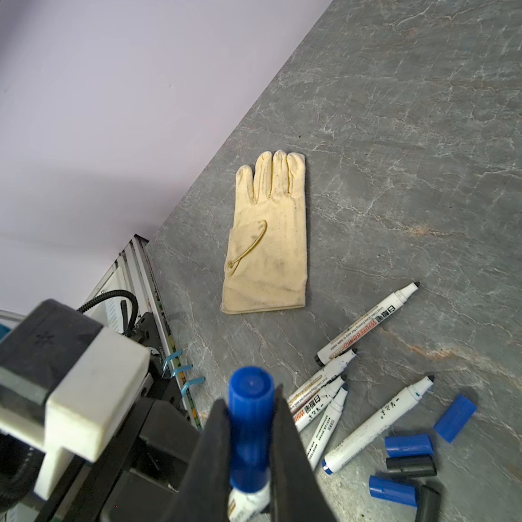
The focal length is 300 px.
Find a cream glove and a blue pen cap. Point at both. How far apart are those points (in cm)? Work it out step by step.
Cream glove: at (267, 239), depth ≈ 42.5 cm
Blue pen cap: at (391, 491), depth ≈ 23.5 cm
Gap across the image ≈ 20.7 cm
Depth gap = 42.5 − 23.5 = 19.0 cm
Total distance = √(gap across the image² + depth gap²) = √(20.7² + 19.0²) = 28.1 cm
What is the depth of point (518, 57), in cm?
30.8
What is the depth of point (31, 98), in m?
0.479
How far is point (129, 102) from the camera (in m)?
0.537
